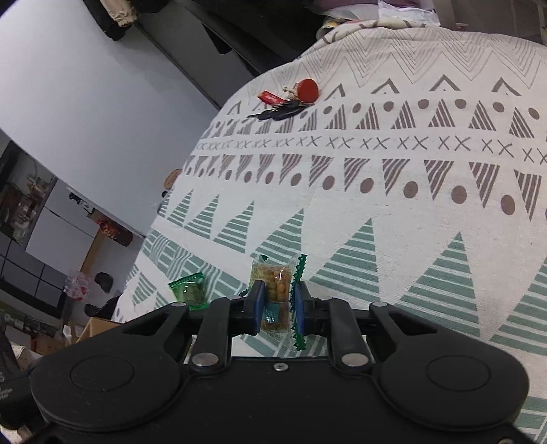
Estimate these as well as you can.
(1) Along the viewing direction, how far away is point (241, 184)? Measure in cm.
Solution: Somewhere near 36.9 centimeters.
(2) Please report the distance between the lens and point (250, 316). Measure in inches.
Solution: Estimated at 3.6 inches.
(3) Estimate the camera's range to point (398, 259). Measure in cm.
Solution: 18.8 centimeters or so.
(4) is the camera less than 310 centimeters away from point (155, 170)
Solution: yes
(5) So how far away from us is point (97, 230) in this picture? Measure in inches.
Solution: Around 81.1 inches.
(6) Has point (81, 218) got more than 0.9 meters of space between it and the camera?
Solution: yes
